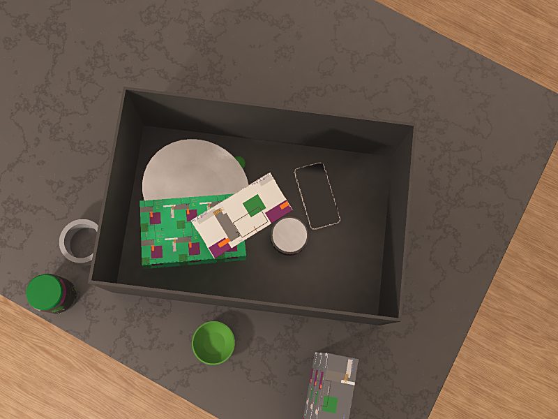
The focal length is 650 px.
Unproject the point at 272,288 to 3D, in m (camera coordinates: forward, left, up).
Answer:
(1.455, 0.015, -0.176)

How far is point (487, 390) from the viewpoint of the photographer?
2.152 meters

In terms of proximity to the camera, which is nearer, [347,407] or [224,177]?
[347,407]

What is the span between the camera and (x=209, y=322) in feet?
4.609

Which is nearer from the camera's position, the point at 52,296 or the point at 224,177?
the point at 52,296

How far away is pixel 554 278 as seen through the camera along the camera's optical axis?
2239 millimetres

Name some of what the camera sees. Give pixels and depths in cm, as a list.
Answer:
- book (178,233): 133.1 cm
- bowl (213,343): 142.4 cm
- phone (317,195): 149.4 cm
- box (241,215): 128.3 cm

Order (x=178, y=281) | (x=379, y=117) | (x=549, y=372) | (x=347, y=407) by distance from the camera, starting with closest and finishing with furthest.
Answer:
(x=347, y=407), (x=178, y=281), (x=379, y=117), (x=549, y=372)

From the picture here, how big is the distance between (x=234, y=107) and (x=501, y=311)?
1338mm

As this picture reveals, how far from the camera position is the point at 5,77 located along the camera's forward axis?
1.538 metres

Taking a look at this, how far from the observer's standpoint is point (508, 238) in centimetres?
150.1

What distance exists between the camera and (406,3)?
243.7cm

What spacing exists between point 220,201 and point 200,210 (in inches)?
1.81

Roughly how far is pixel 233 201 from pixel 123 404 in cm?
112.4

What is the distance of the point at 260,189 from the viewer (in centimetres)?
128.9

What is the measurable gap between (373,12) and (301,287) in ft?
2.310

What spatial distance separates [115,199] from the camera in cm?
133.8

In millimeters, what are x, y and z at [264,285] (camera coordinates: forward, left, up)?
(1455, 32, -172)
